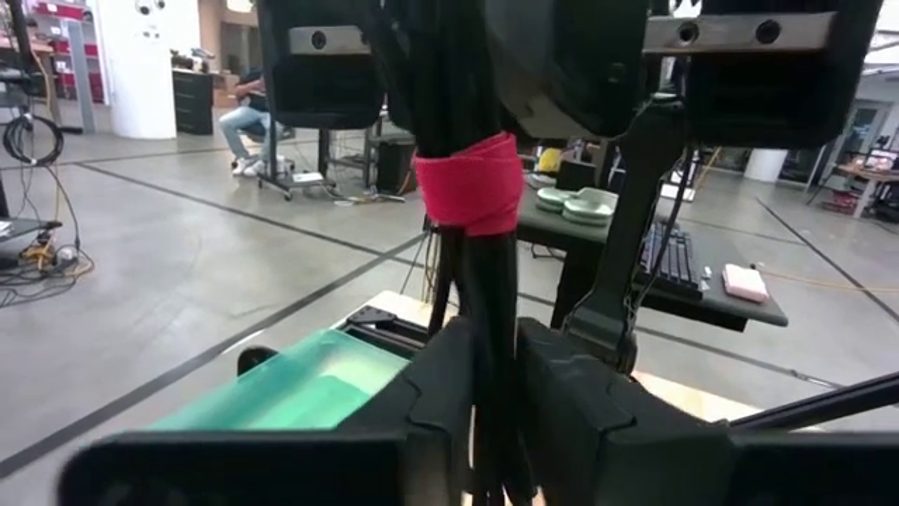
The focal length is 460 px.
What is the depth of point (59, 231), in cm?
278.5
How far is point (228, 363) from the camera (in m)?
1.938
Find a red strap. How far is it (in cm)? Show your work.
Position in the image: (469, 182)
Edge pixels: (425, 204), (522, 178)
Size in the image = sqrt((522 - 425)^2 + (204 - 178)^2) = 100 px
Real size ≈ 2.0 cm
Depth = focal length * real size / size in the image = 460 * 2.0 / 100 = 9.2 cm
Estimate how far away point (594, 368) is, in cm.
7.7
